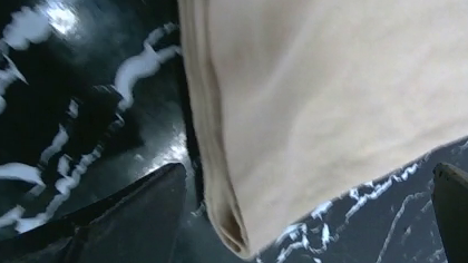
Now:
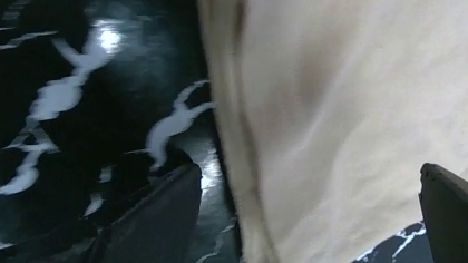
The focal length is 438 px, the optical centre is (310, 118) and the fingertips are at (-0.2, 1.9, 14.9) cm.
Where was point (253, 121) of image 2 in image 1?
[218, 68]
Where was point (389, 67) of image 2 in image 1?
[347, 30]
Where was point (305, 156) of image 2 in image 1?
[266, 106]
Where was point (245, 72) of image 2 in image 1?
[213, 19]
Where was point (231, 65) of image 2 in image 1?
[200, 9]
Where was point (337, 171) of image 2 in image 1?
[295, 126]
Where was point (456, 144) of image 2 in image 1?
[408, 111]
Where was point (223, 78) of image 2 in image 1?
[191, 22]
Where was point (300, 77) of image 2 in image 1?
[263, 31]
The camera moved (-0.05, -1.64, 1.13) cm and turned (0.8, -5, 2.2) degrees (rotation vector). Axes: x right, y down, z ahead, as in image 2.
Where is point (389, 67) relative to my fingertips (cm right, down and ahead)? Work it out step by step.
Match in image 1: (347, 30)
Lens distortion: small
Corrected for the turn = (347, 30) rotated by (-0.8, 5, -2.2) degrees = (382, 33)
Disparity in y = 33 − 67 = -34 px
Pixels from centre = 33 − 118 = -85 px
Depth = (focal length × move down − pixels from centre × move ahead) ÷ disparity = (438 × (-1.64) − (-85) × 1.13) ÷ (-34) = (-718.32 − (-96.05)) ÷ (-34) = -622.27 ÷ (-34) = 18.3 cm
Right of the camera = (x − centre x) × depth ÷ focal length = (389 − 310) × 18.3 ÷ 438 = 3.3 cm
Down from the camera = (y − centre y) × depth ÷ focal length = (67 − 118) × 18.3 ÷ 438 = -2.1 cm
Offset = (right, down, depth) − fingertips = (3.3, -2.1, 18.3) − (-0.2, 1.9, 14.9) = (3.5, -4.0, 3.4) cm
Between the fingers? no
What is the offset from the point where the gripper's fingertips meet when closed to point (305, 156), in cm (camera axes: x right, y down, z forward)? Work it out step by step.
Match in image 1: (266, 106)
Lens distortion: small
Corrected for the turn = (266, 106) rotated by (-0.8, 5, -2.2) degrees = (304, 113)
Disparity in y = 113 − 156 = -43 px
Pixels from centre = 113 − 118 = -5 px
Depth = (focal length × move down − pixels from centre × move ahead) ÷ disparity = (438 × (-1.64) − (-5) × 1.13) ÷ (-43) = (-718.32 − (-5.65)) ÷ (-43) = -712.67 ÷ (-43) = 16.6 cm
Right of the camera = (x − centre x) × depth ÷ focal length = (305 − 310) × 16.6 ÷ 438 = -0.2 cm
Down from the camera = (y − centre y) × depth ÷ focal length = (156 − 118) × 16.6 ÷ 438 = 1.4 cm
Offset = (right, down, depth) − fingertips = (-0.2, 1.4, 16.6) − (-0.2, 1.9, 14.9) = (0.0, -0.5, 1.7) cm
Between the fingers? maybe
